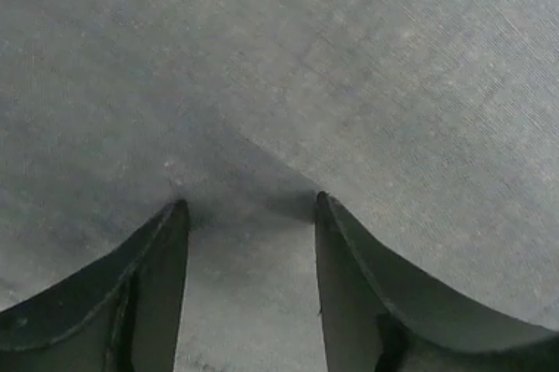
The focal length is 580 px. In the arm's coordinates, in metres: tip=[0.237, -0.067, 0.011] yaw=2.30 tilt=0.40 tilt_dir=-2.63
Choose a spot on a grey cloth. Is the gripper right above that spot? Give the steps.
Grey cloth: pixel (77, 5)
Spot straight below the gripper: (246, 207)
Offset right in the image ≈ -0.035 m
Offset up in the image ≈ 0.055 m
Image right, in the arm's axes = (cos(yaw), sin(yaw)) = (cos(2.30), sin(2.30)) = (-0.666, 0.746)
Image up, in the arm's axes = (-sin(yaw), cos(yaw)) = (-0.746, -0.666)
Move = offset right × image right + offset up × image up = -0.035 × (-0.666, 0.746) + 0.055 × (-0.746, -0.666) = (-0.018, -0.063) m
New position = tip + move = (0.237, -0.067) + (-0.018, -0.063) = (0.219, -0.130) m
Length of the move = √((-0.018)² + (-0.063)²) = 0.066 m
Lined up (within 0.02 m)? 0.066 ≥ 0.02, so no
